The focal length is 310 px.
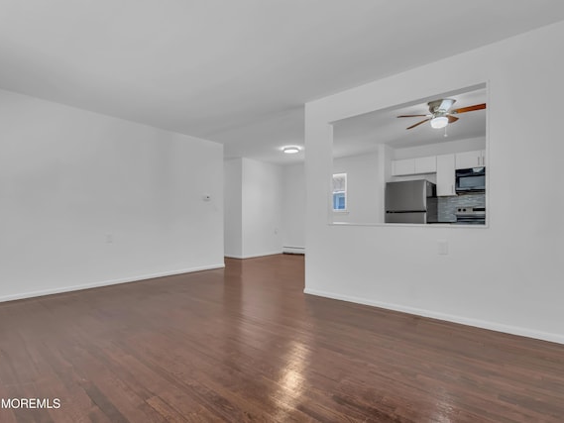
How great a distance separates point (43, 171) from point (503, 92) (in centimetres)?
531

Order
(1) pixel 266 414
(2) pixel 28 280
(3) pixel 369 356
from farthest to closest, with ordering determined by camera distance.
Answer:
(2) pixel 28 280 → (3) pixel 369 356 → (1) pixel 266 414

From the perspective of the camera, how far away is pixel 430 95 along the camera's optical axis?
3.15m

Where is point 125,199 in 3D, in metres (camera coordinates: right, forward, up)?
(-2.51, 4.89, 0.19)

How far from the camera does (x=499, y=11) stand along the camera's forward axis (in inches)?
92.6

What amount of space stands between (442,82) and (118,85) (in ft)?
11.7

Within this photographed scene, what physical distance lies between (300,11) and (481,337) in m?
3.02

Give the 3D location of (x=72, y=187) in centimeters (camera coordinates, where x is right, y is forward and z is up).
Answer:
(-295, 430, 34)

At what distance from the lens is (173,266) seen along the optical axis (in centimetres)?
554

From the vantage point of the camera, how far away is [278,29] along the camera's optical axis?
8.40 feet

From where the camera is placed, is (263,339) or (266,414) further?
(263,339)

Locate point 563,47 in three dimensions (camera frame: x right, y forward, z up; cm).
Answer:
(227, 251, 133)

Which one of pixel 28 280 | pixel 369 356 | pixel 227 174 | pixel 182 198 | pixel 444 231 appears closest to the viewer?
pixel 369 356

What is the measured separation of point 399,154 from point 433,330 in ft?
16.0

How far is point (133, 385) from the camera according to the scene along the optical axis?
1833 millimetres

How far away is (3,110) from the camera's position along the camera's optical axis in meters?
3.72

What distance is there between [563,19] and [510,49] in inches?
14.0

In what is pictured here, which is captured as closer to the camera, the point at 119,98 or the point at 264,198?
the point at 119,98

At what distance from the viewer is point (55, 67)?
3177 millimetres

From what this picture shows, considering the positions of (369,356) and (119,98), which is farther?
(119,98)

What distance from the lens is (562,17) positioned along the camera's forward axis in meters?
2.45

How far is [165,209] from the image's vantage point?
544 centimetres

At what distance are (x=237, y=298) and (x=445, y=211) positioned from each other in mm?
4706
